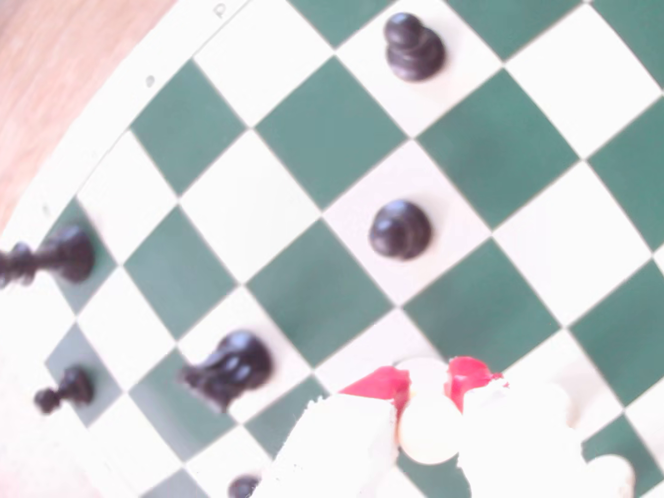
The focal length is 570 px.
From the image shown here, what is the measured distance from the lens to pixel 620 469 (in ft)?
0.519

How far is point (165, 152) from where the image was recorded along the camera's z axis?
0.634ft

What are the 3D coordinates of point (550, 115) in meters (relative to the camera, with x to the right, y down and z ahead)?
(0.065, -0.041, 0.159)

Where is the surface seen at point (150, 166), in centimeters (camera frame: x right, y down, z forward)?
(-6.7, -3.0, 19.5)

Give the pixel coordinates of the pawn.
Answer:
[427, 431]

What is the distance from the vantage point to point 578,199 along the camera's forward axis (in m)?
0.160

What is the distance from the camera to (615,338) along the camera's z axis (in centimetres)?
16.1

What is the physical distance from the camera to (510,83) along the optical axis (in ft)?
0.528

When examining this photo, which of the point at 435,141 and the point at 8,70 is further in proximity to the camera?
the point at 8,70

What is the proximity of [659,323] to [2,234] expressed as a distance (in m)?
0.274

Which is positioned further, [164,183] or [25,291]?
[25,291]

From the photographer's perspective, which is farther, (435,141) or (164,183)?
(164,183)

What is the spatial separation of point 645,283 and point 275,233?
0.397 feet

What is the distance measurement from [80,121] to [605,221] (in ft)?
0.649

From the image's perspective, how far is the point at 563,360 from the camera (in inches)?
6.53

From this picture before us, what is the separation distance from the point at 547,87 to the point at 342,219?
0.077 m

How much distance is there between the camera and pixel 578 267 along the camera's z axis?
16.2 centimetres

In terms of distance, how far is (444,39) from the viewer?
0.164 meters
